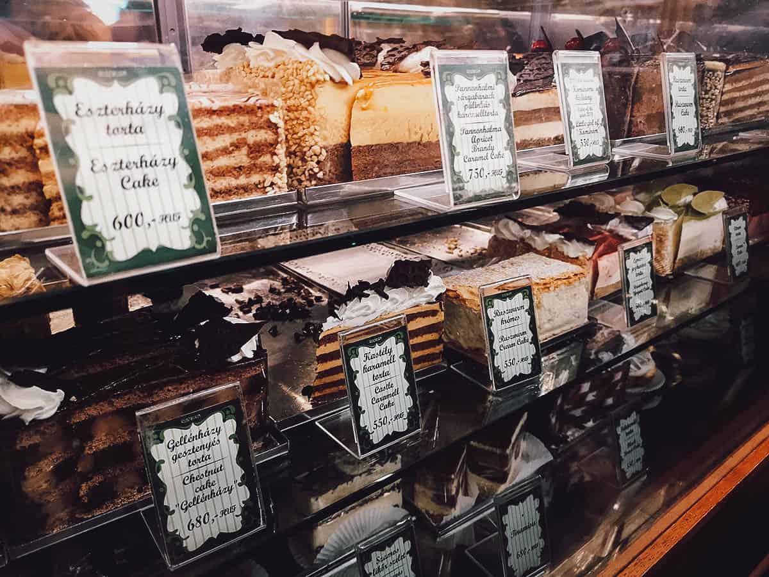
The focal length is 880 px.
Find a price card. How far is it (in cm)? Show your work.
Pixel: (124, 156)
Edges: (87, 43), (156, 269)
Apparent span = sqrt((156 - 87)**2 + (269 - 43)**2) = 236 px
Physical span ~ 10.5 cm
Distance = focal length * physical span / apparent span = 880 * 10.5 / 236 = 39.2 cm
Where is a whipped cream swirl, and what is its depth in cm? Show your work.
Pixel: (289, 51)
Edges: (215, 54), (360, 68)
Apparent span = sqrt((360 - 215)**2 + (68 - 54)**2) = 146 px
Physical span ~ 8.8 cm
Distance = focal length * physical span / apparent span = 880 * 8.8 / 146 = 53.0 cm
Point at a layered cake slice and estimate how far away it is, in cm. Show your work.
Pixel: (302, 96)
Edges: (266, 33), (348, 179)
Apparent span = sqrt((348 - 266)**2 + (179 - 33)**2) = 167 px
Physical span ~ 10.2 cm
Distance = focal length * physical span / apparent span = 880 * 10.2 / 167 = 53.7 cm
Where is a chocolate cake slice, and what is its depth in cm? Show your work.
Pixel: (379, 306)
Edges: (316, 369), (442, 281)
Apparent span = sqrt((442 - 316)**2 + (369 - 281)**2) = 154 px
Physical span ~ 10.4 cm
Distance = focal length * physical span / apparent span = 880 * 10.4 / 154 = 59.4 cm
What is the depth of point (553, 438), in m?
0.672
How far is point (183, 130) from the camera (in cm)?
40.1
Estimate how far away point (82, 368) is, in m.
0.472
